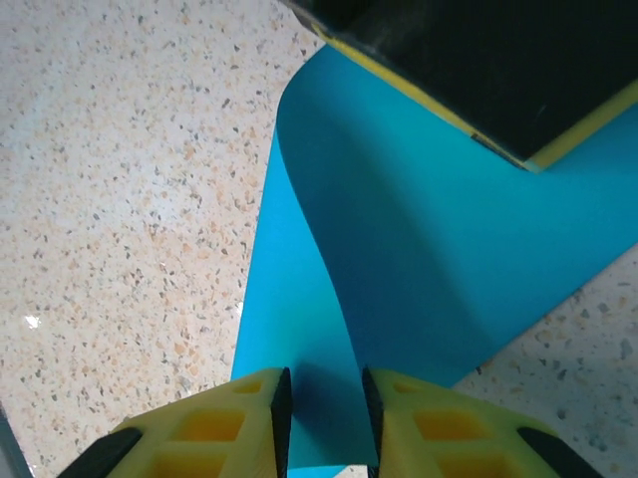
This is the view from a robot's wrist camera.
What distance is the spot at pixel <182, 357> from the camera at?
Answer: 15 cm.
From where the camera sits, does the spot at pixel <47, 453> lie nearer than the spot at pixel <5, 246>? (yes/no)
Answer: Yes.
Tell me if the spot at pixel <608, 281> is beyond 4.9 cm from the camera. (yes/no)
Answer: Yes.
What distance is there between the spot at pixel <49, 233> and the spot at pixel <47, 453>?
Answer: 10 cm.
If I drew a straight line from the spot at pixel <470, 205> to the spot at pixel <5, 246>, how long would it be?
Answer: 23 cm.
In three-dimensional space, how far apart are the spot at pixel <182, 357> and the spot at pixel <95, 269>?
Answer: 6 cm.
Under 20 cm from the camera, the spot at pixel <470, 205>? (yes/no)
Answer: Yes.
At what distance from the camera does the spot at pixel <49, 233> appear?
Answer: 19 cm.
